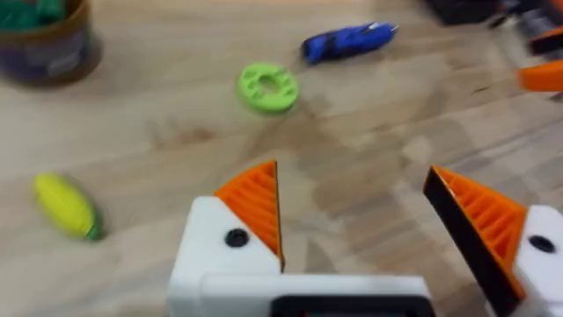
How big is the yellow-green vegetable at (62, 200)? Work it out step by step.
Actual size ~ 9.0 cm
Edge pixels: (40, 174), (95, 239)
Apparent size = sqrt((95 - 40)**2 + (239 - 174)**2) = 85 px
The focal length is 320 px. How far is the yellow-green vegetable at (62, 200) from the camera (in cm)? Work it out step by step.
Distance from the camera = focal length * actual size / apparent size = 320 * 9.0 / 85 = 33.9 cm
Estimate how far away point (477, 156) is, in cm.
56.7
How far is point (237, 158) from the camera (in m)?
0.427
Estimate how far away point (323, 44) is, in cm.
53.2
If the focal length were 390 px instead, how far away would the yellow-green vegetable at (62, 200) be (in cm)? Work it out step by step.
Distance from the camera = focal length * actual size / apparent size = 390 * 9.0 / 85 = 41.3 cm
